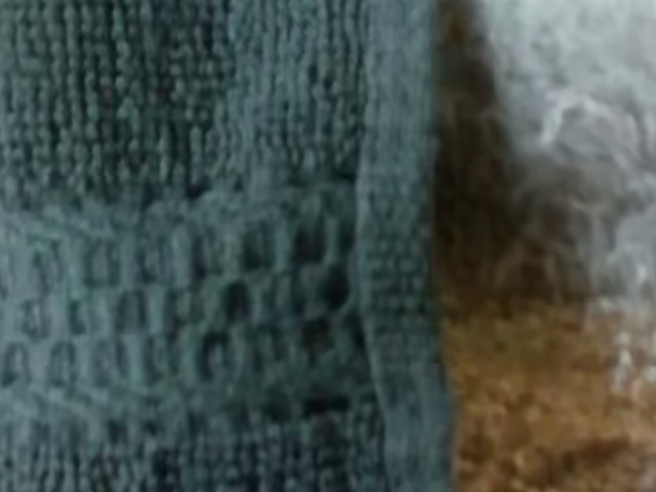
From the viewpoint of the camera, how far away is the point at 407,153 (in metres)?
0.132

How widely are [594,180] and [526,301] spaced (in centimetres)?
1.8

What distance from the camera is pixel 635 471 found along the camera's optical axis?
0.147 m

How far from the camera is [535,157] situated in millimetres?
141

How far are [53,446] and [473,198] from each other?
0.060 m

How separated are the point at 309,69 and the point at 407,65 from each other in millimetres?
11

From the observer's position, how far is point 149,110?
0.140m

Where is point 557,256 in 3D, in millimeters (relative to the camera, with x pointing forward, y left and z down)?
(143, -28, 1)

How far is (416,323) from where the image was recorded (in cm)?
13.1

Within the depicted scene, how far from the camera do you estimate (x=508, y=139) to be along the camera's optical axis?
0.141 m

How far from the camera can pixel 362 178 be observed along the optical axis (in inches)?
5.21

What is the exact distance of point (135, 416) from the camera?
5.55 inches

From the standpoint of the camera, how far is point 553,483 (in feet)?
0.502

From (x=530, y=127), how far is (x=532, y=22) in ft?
0.039

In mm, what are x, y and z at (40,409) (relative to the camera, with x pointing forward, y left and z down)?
(145, 35, 20)

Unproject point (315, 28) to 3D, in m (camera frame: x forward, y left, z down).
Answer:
(0.134, 0.001, -0.024)

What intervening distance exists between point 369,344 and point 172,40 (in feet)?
0.139

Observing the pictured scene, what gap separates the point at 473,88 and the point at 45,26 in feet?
0.165
